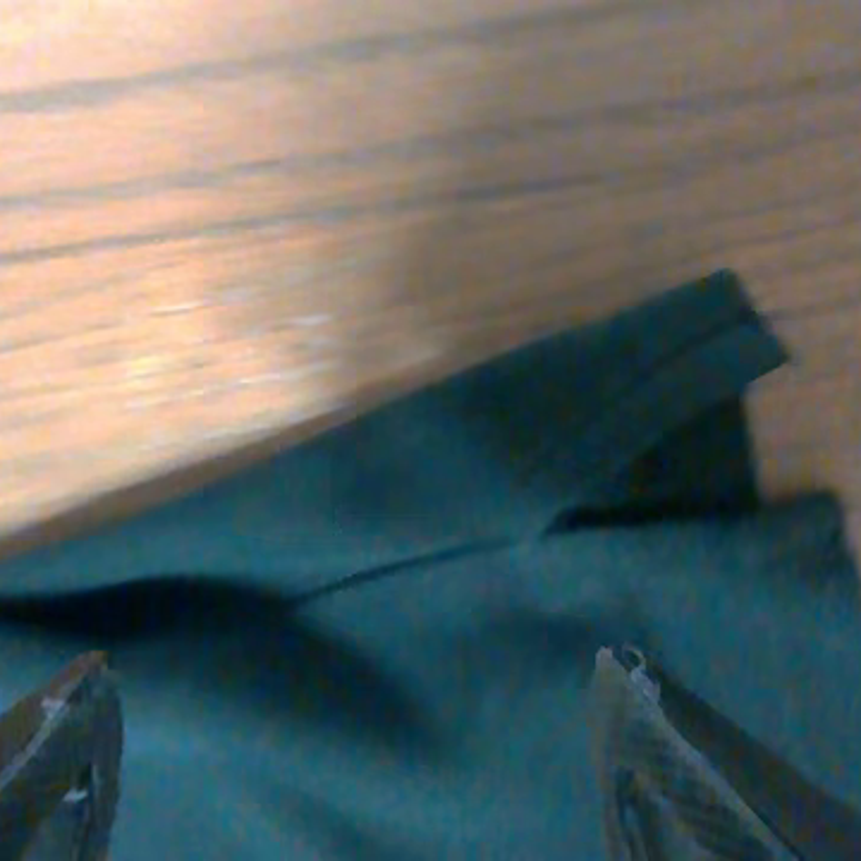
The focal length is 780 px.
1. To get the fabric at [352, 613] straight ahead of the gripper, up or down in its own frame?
down
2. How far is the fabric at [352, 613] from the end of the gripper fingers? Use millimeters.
52mm
